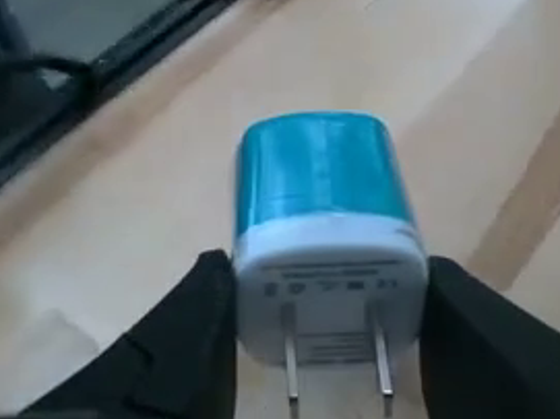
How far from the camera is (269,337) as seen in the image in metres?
0.10

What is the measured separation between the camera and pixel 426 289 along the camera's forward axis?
0.316ft

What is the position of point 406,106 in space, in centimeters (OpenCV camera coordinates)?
(3.4, -2.8, 18.0)

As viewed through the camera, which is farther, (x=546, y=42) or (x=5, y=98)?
(x=5, y=98)

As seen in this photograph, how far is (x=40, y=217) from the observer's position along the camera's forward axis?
18.5cm

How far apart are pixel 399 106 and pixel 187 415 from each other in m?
0.13

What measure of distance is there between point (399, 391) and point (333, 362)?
2.4 cm

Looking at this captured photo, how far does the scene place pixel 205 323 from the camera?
80 mm

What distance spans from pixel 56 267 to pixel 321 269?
9.8 cm

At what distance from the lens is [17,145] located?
0.21m

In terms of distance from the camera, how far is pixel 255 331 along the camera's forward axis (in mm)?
101

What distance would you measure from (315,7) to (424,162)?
9.1 centimetres

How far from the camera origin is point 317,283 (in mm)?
96

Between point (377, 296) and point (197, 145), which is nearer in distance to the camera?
point (377, 296)

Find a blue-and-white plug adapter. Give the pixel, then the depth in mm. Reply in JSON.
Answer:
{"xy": [327, 230], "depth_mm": 94}

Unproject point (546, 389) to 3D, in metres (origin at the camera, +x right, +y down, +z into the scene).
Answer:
(0.026, 0.017, 0.066)

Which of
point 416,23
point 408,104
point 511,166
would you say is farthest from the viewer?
point 416,23

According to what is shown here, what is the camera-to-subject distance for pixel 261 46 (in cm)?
22.0
